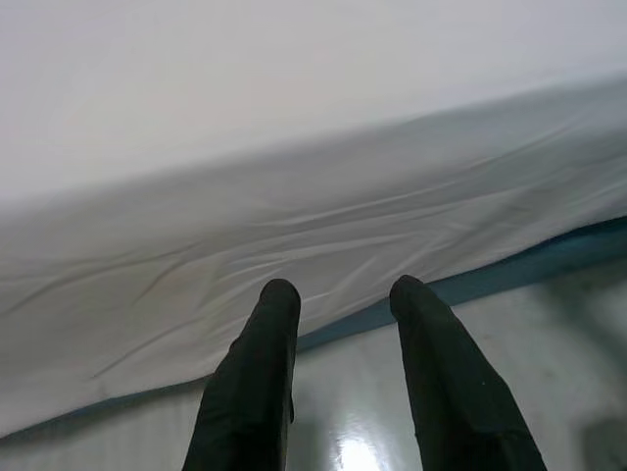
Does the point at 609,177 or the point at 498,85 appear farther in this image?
the point at 609,177

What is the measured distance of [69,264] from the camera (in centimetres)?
22.9

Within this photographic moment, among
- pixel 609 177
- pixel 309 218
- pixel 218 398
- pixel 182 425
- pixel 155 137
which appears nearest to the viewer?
pixel 218 398

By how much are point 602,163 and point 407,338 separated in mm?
269

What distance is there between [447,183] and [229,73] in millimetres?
146

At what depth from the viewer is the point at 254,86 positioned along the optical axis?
0.714 feet

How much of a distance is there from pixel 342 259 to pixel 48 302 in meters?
0.195

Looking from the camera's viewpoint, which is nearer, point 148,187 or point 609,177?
point 148,187

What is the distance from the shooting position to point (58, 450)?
53.8cm

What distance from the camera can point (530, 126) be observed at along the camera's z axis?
23.0 cm

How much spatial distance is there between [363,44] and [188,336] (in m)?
0.260

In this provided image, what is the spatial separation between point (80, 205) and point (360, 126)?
0.490 ft

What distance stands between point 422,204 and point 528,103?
83 millimetres

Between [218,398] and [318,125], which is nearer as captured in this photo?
[218,398]

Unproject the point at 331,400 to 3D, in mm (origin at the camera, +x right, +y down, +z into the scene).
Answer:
(24, 228, 555)

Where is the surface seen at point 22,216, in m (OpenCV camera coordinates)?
(-0.147, -0.010, 0.202)

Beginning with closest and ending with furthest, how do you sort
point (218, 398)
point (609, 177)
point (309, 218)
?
point (218, 398) < point (309, 218) < point (609, 177)

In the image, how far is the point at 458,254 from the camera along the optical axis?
337 mm

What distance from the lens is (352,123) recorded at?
210 mm

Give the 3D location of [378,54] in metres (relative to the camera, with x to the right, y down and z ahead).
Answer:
(0.036, -0.102, 0.224)

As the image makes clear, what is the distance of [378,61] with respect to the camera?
8.73 inches

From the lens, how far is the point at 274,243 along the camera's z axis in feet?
0.857

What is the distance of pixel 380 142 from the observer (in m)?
0.217
